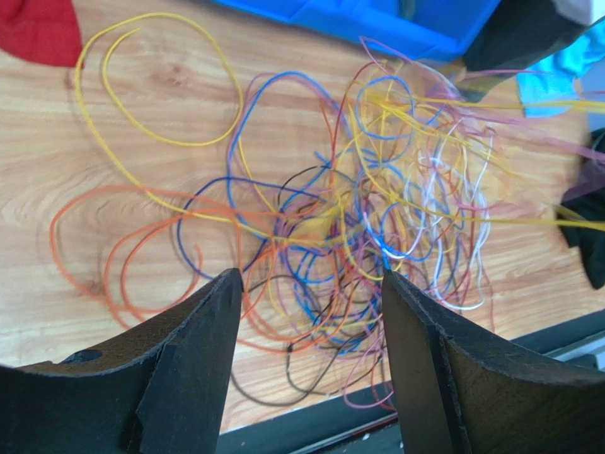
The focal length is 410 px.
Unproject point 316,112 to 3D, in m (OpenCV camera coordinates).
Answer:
(0.013, -0.108, 0.387)

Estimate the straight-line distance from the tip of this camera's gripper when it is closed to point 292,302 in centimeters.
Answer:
19.8

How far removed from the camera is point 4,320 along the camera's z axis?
245mm

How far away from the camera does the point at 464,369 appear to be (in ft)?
0.222

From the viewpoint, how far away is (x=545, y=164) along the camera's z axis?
0.587 meters

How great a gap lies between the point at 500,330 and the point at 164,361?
0.487 metres

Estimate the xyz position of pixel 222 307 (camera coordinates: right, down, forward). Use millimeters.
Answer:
(-23, 23, 117)

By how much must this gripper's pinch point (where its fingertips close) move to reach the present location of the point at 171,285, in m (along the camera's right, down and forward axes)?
(-0.098, 0.022, 0.148)

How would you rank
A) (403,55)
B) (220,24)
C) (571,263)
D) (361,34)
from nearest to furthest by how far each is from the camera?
(220,24)
(361,34)
(403,55)
(571,263)

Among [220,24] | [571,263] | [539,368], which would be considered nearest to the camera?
[539,368]

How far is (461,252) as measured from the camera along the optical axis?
1.508ft

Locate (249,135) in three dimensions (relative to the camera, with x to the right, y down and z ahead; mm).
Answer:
(-45, -77, 348)

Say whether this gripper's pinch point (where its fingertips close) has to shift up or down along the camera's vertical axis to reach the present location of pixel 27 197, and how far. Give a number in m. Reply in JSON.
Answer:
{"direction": "up", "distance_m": 0.039}

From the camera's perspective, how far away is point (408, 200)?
16.86 inches

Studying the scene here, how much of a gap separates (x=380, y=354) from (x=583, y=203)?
1.413ft

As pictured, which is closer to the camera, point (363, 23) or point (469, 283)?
point (363, 23)

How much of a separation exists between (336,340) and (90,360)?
30.4 centimetres

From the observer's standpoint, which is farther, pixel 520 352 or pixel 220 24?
pixel 220 24

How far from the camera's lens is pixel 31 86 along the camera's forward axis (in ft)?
0.893

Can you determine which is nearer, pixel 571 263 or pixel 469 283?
pixel 469 283

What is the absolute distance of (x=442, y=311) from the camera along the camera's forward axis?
101 millimetres

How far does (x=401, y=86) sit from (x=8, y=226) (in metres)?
0.386

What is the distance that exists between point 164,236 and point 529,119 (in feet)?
1.771

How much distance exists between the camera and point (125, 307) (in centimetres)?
27.9

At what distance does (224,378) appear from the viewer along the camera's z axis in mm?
120

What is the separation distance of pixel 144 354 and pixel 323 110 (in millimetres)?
347

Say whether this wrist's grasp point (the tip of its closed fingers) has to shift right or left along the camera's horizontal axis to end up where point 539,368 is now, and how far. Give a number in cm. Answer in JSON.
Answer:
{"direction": "right", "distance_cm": 3.4}
